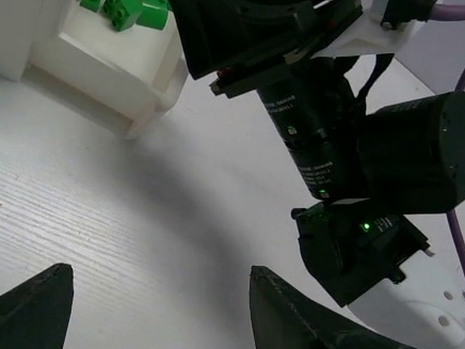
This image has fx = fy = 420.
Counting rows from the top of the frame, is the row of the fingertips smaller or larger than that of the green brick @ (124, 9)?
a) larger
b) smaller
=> a
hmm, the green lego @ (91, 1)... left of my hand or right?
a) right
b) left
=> b
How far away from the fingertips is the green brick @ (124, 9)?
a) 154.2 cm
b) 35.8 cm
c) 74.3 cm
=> b
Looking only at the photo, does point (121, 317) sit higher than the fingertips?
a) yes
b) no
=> b
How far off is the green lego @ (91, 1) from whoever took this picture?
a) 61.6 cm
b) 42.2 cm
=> b
